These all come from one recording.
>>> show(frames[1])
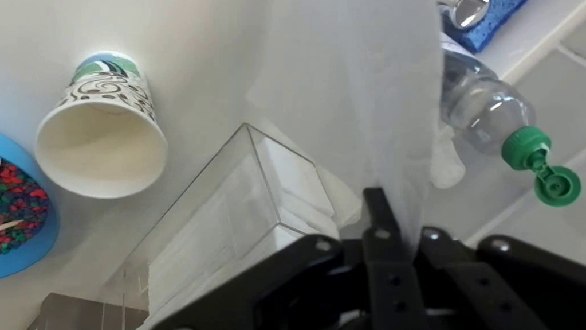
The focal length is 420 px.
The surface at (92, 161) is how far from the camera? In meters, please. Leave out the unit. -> 0.327
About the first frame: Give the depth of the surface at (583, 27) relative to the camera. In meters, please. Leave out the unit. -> 0.512
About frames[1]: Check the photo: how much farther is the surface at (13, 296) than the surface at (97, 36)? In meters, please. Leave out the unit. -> 0.158
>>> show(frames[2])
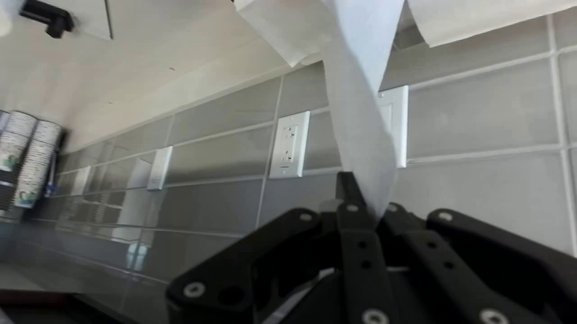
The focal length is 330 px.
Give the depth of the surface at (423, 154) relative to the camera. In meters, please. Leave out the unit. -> 0.391
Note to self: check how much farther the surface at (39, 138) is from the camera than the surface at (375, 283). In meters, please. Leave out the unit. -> 1.313
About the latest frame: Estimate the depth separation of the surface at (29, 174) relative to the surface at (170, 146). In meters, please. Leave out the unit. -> 0.532
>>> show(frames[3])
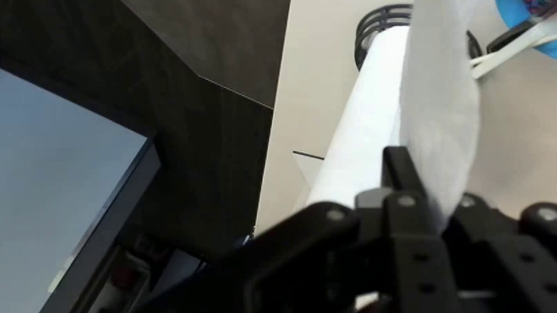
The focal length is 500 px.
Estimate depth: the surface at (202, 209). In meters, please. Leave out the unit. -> 5.508
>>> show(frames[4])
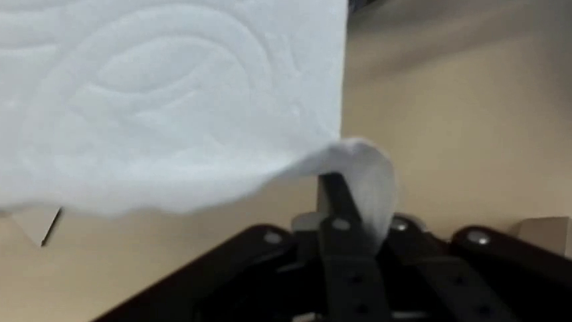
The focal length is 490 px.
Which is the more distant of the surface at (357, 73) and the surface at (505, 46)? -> surface at (357, 73)
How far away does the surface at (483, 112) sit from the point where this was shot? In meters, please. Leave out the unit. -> 0.272
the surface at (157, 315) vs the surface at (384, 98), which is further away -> surface at (384, 98)
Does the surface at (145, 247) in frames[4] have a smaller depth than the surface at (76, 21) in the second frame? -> yep
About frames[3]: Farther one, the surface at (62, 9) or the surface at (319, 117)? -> surface at (62, 9)
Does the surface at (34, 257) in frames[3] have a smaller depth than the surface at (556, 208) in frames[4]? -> nope
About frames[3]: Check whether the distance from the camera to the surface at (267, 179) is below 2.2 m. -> yep
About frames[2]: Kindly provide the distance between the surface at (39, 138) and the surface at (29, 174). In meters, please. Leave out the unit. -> 0.155
